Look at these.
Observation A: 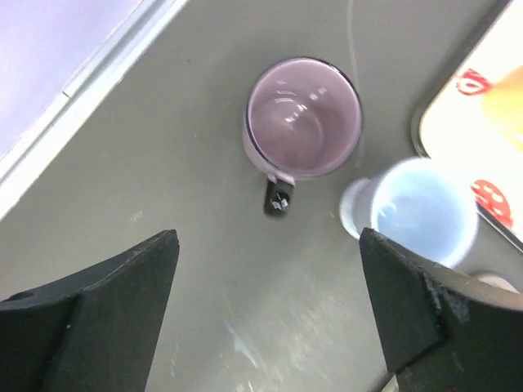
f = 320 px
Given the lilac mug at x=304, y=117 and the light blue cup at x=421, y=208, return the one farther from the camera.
The farther one is the lilac mug.
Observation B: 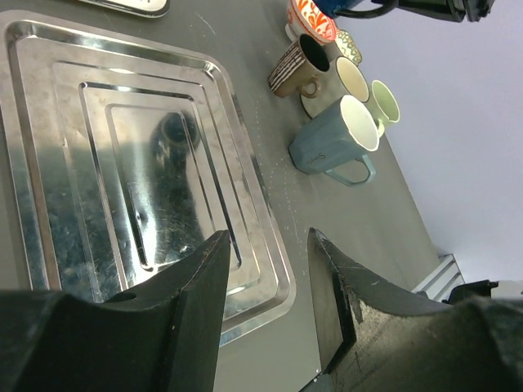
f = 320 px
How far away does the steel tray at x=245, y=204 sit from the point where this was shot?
I'd estimate 39.7cm.
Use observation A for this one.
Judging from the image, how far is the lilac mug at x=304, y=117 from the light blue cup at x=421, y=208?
Roughly 14.0cm.
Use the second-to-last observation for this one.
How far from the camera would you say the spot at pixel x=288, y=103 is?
Approximately 32.0cm.
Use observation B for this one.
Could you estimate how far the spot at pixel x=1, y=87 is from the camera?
26.4cm, roughly.
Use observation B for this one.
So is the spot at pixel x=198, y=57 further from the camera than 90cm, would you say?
No
